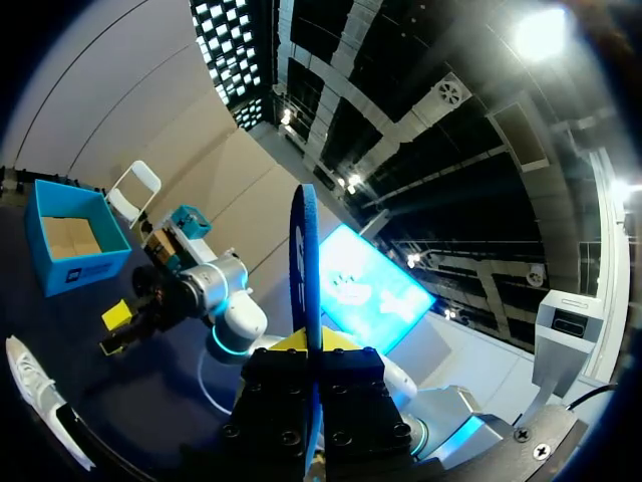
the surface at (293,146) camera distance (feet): 25.0
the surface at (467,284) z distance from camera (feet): 18.3
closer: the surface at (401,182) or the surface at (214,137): surface at (214,137)
